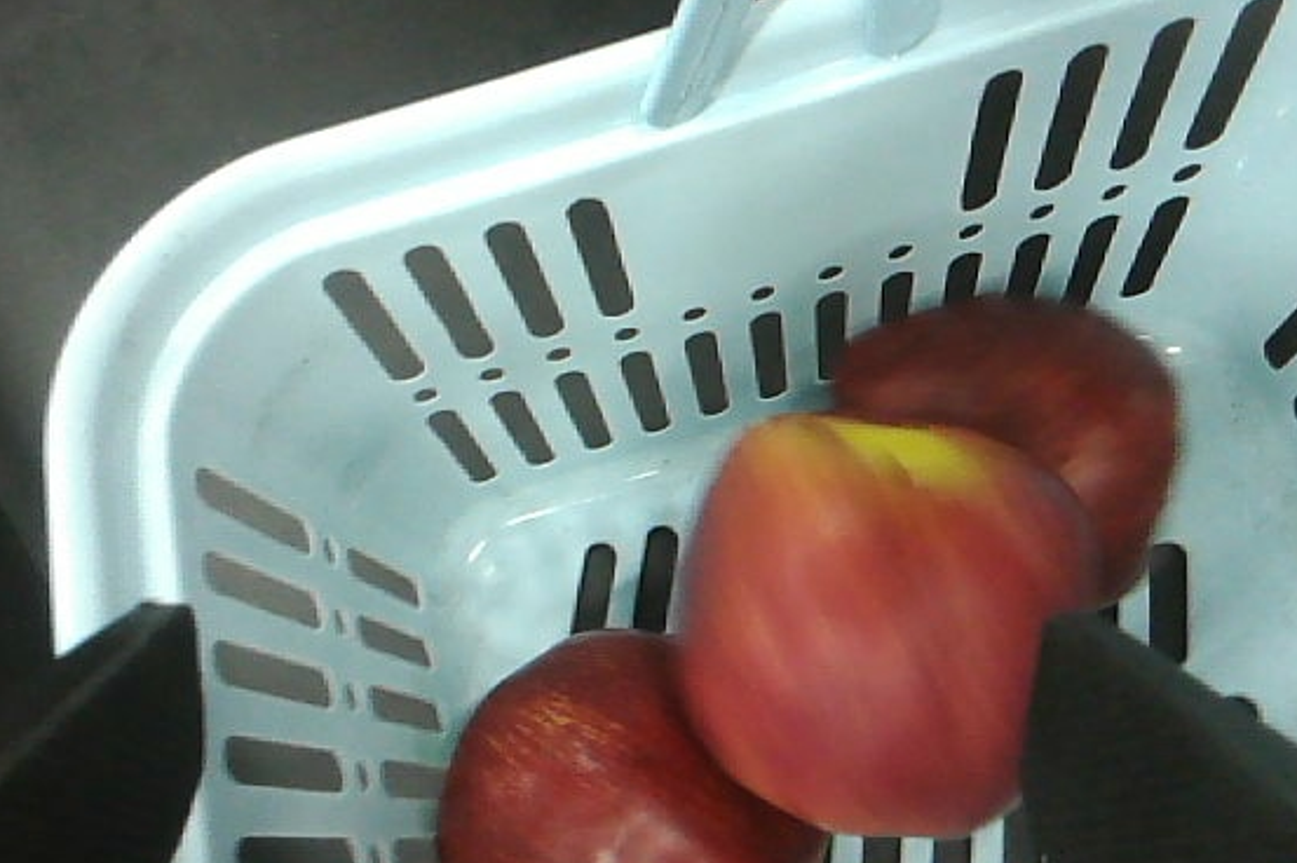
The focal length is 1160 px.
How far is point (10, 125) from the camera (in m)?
0.412
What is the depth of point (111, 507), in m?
0.183
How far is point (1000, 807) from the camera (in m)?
0.185
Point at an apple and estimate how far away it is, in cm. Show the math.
Location: (1042, 376)
Edge pixels: (911, 318), (1165, 503)
Apparent size = sqrt((1165 - 911)^2 + (503 - 318)^2) = 314 px
Actual size: about 6.6 cm
Depth = focal length * actual size / apparent size = 1160 * 6.6 / 314 = 24.4 cm
